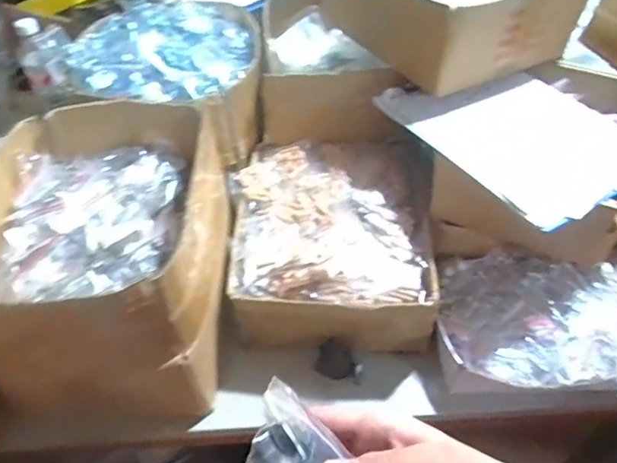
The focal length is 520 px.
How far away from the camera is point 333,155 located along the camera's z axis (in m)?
0.81

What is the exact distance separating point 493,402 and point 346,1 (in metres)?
0.57

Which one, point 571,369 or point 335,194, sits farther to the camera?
point 335,194

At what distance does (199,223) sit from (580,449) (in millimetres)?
1129

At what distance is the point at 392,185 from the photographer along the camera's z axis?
72.1 cm

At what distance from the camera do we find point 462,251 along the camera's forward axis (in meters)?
0.71

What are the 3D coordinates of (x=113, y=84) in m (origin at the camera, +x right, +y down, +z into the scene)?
(-0.282, -0.214, 0.739)

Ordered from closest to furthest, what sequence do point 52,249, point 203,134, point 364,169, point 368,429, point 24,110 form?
1. point 368,429
2. point 52,249
3. point 203,134
4. point 364,169
5. point 24,110

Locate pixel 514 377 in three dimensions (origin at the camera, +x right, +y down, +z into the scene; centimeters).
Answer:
(23.7, 16.7, 60.0)

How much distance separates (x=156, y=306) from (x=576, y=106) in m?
0.63

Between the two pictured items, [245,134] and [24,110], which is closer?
[245,134]

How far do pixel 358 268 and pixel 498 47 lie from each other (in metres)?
0.34

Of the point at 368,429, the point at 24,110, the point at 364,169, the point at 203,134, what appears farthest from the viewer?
the point at 24,110

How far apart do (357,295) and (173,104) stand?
0.36 m

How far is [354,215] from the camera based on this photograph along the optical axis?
706mm

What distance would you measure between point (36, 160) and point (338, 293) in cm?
45.3

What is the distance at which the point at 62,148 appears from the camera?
2.334 ft

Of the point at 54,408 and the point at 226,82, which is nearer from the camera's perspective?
the point at 54,408

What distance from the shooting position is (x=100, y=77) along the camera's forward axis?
29.01 inches

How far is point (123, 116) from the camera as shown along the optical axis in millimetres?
707

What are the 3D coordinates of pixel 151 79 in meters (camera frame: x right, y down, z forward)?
(-0.233, -0.226, 0.757)

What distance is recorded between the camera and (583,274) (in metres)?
0.69

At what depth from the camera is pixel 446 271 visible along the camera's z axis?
0.69 m
